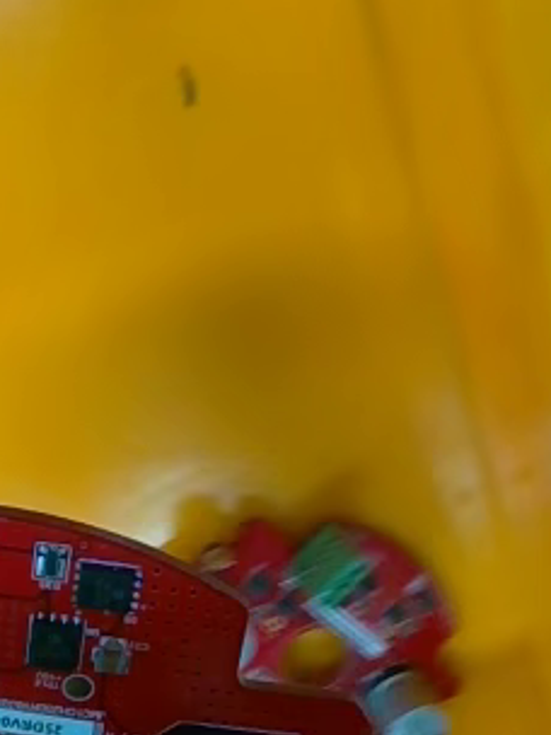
Taking depth into account, pixel (64, 588) and pixel (424, 525) are 15.8 cm apart.
The depth of pixel (484, 6) is 13.3 cm.
Looking at pixel (513, 332) and pixel (530, 61), what sits nearer the lens is pixel (530, 61).
The depth of pixel (424, 525) is 24.6 cm.
In this photo, of pixel (64, 588) and pixel (283, 201), the more distant one is pixel (283, 201).
Straight-line distance, pixel (513, 332) to pixel (530, 61): 6.1 cm.
The vector from pixel (484, 6) to pixel (283, 201) has a length of 7.7 cm.
The scene depth at pixel (143, 182) is 19.7 cm.
